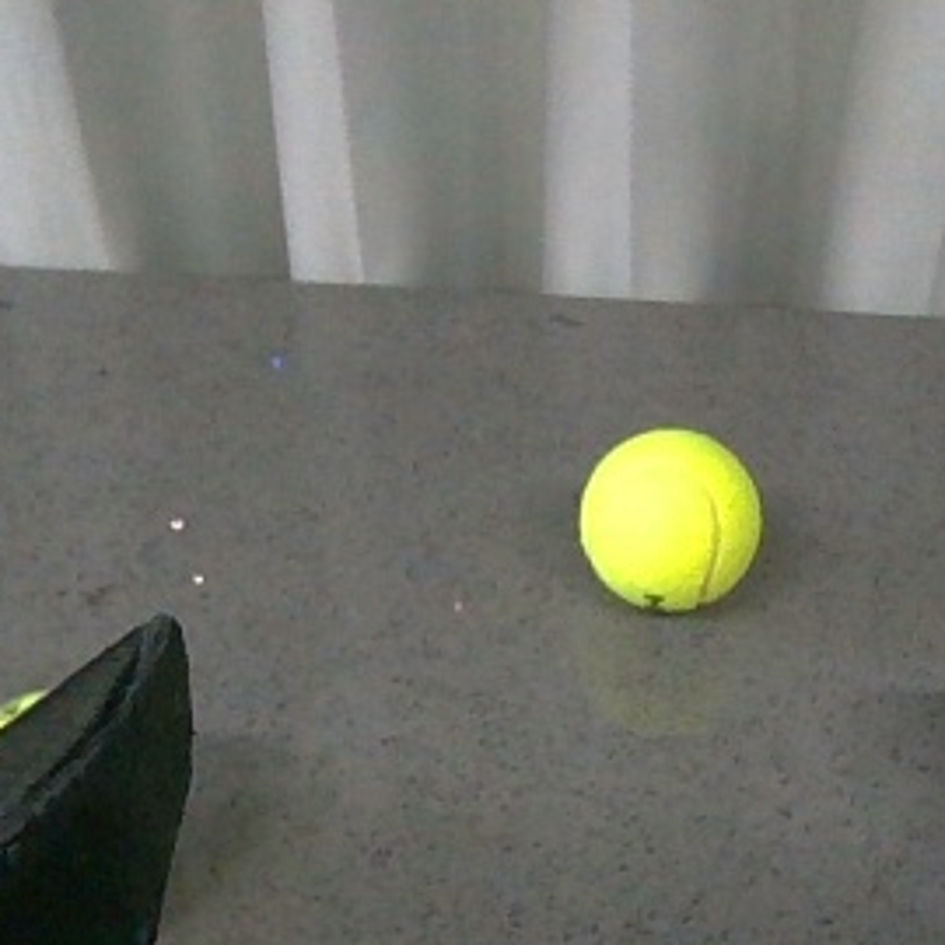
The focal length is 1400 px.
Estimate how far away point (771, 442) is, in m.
0.635
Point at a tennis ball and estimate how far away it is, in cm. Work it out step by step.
Location: (673, 509)
Opposite edges: (582, 521), (761, 521)
Apparent span = 761 − 582 = 179 px
Actual span ≈ 6.5 cm
Depth = focal length × actual span / apparent span = 1400 × 6.5 / 179 = 50.8 cm
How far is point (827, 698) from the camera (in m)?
0.496
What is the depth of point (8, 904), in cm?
7.5
